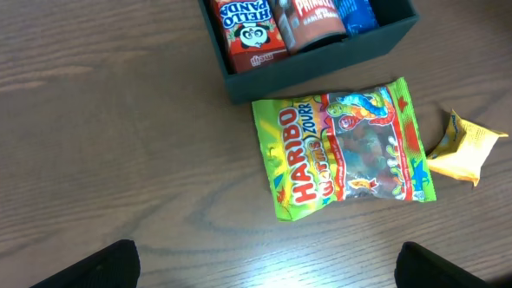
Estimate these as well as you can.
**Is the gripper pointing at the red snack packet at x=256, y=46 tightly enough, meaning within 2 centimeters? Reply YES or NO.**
NO

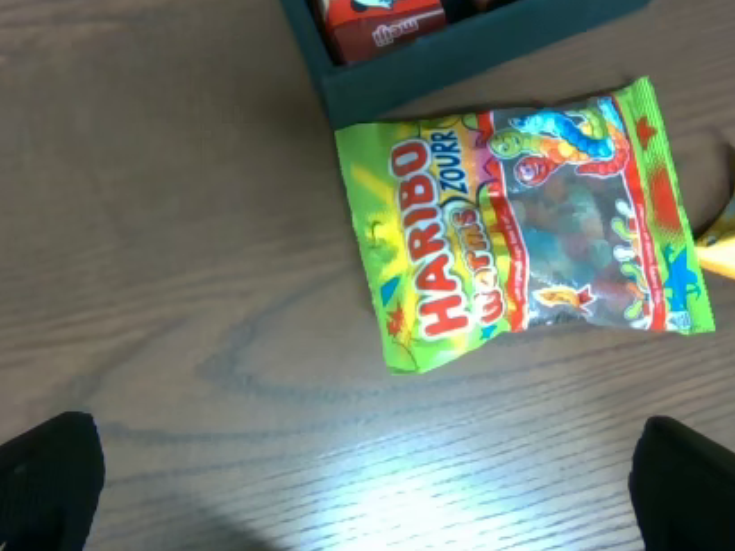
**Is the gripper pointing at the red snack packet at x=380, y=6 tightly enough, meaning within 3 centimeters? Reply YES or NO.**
NO

